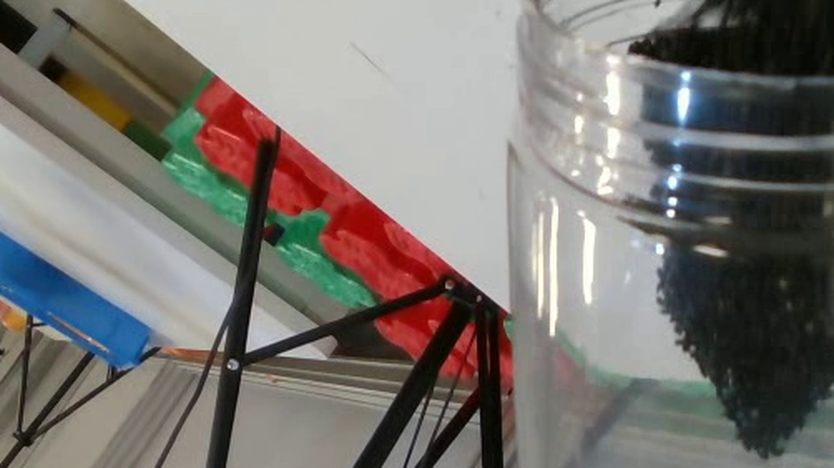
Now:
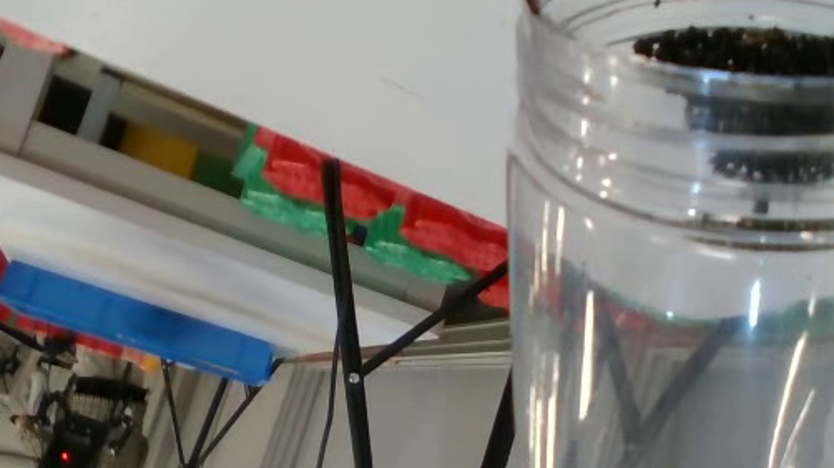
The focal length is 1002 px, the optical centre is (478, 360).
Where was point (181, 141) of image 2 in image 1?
[114, 104]
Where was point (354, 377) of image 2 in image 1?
[233, 364]
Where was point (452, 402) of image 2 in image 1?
[321, 433]
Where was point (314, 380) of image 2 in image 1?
[182, 382]
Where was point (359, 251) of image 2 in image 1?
[271, 250]
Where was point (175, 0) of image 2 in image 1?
out of view
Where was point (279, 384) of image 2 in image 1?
[145, 377]
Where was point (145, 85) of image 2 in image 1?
[95, 39]
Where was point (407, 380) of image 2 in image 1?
[283, 402]
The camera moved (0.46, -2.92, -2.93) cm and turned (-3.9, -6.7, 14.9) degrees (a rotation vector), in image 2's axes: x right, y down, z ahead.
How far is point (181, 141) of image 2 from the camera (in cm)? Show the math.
In image 1: (114, 104)
Lens distortion: small
Corrected for the turn = (114, 104) rotated by (3.9, 6.7, -14.9) degrees = (176, 128)
Parallax in y = 128 − 141 = -13 px
Pixels from centre = 128 − 360 = -232 px
Depth = (focal length × move down − pixels from centre × move ahead) / parallax = (1002 × (-2.92) − (-232) × (-2.93)) / (-13) = (-2925.84 − 679.76) / (-13) = -3605.6 / (-13) = 277.4 cm
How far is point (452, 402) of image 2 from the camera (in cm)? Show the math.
In image 1: (321, 433)
Lens distortion: small
Corrected for the turn = (321, 433) rotated by (3.9, 6.7, -14.9) degrees = (453, 387)
Parallax in y = 387 − 402 = -15 px
Pixels from centre = 387 − 360 = 27 px
Depth = (focal length × move down − pixels from centre × move ahead) / parallax = (1002 × (-2.92) − 27 × (-2.93)) / (-15) = (-2925.84 − (-79.11)) / (-15) = -2846.73 / (-15) = 189.8 cm
